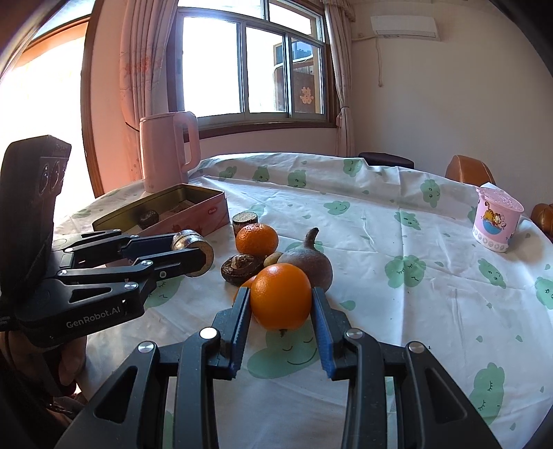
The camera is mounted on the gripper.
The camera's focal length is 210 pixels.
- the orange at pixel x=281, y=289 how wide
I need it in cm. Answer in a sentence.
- A gripper closing on the orange at pixel x=281, y=289 needs an opening of about 3.4 cm.
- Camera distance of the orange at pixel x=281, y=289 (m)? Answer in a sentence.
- The orange at pixel x=281, y=289 lies at roughly 0.109 m from the camera.
